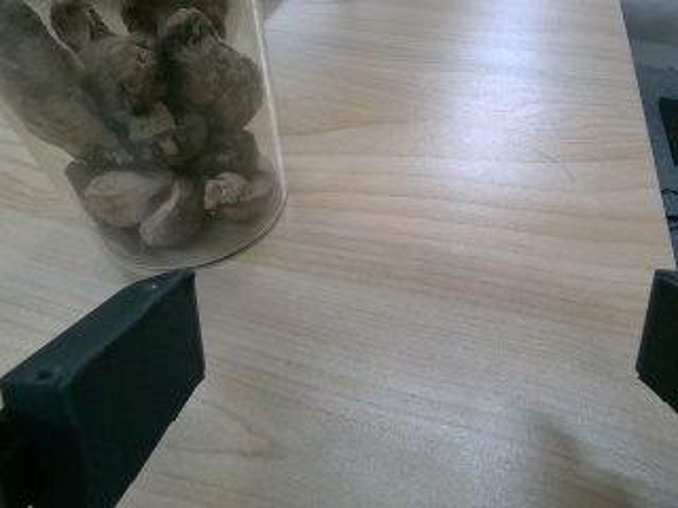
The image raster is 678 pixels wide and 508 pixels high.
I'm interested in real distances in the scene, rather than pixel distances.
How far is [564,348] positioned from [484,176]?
0.225 feet

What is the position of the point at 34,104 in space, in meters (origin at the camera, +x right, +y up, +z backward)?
(-0.065, 0.032, -0.104)

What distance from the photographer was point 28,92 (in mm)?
102

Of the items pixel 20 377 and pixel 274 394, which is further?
pixel 274 394

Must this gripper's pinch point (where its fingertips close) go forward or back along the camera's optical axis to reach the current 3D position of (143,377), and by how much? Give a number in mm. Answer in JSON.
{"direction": "back", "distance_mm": 40}

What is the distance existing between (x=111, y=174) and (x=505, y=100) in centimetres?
15.3

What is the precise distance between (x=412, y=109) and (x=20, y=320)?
0.151 metres

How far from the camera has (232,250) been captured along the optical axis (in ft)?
0.464

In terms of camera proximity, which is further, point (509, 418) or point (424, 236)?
point (424, 236)

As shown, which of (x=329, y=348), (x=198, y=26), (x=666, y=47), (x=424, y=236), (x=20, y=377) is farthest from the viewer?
(x=666, y=47)

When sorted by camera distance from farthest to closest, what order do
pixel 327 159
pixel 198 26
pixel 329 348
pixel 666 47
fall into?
pixel 666 47 → pixel 327 159 → pixel 329 348 → pixel 198 26

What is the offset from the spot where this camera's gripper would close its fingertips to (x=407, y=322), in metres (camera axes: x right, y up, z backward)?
(0.000, -0.011, -0.015)

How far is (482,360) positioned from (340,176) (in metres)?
0.081

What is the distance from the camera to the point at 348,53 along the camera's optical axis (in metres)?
0.215

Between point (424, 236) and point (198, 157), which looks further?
point (424, 236)

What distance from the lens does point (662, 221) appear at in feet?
0.478

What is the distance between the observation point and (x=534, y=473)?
0.330ft

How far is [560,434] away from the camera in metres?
0.105

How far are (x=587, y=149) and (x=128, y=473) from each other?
0.580 ft

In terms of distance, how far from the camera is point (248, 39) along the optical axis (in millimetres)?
114

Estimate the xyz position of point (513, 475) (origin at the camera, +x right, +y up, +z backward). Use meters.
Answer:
(0.040, -0.050, -0.101)

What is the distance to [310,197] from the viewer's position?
0.158 meters

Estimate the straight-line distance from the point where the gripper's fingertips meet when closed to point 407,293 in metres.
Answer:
0.022

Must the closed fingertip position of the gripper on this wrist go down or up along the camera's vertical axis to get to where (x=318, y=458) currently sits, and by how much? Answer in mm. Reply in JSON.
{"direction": "down", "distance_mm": 38}

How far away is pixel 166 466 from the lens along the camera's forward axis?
107mm

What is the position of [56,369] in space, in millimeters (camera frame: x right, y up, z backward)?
(-34, -14, -58)

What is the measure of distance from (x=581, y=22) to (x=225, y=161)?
216 mm
